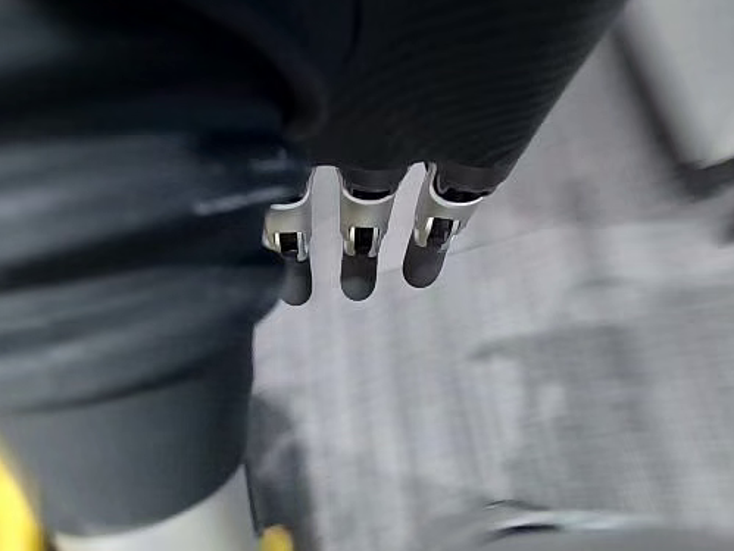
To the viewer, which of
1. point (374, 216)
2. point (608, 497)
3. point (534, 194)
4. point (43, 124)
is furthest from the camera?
point (534, 194)

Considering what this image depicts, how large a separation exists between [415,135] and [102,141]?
0.044 metres

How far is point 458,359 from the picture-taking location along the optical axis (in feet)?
1.932

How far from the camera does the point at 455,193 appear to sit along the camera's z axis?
13.0 centimetres

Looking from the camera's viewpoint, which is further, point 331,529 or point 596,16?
point 331,529

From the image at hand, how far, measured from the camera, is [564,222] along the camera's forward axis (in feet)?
2.022

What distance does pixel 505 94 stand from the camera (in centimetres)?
6.6

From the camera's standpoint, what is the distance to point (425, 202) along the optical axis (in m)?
0.141

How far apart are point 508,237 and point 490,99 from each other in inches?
23.36

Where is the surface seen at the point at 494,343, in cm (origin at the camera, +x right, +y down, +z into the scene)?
(16.4, 8.9, 58.3)

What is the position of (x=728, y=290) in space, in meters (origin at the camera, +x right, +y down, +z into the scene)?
(0.405, 0.019, 0.534)

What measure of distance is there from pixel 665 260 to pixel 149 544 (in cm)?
63.8

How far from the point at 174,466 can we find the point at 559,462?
55.4 centimetres

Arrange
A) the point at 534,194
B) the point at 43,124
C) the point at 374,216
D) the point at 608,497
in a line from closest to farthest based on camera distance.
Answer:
the point at 43,124 < the point at 374,216 < the point at 608,497 < the point at 534,194

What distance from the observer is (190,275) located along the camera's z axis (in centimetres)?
5.2

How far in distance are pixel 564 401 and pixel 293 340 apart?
1.232 ft

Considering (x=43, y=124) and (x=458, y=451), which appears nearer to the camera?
(x=43, y=124)

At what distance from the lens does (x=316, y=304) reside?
68.2 centimetres

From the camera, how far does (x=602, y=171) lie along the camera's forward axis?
62.7 centimetres

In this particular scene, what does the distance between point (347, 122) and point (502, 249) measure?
59.3 cm

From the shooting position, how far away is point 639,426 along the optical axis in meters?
0.506

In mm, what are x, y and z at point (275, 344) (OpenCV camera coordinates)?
(-143, 109, 679)

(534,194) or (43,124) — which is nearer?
(43,124)
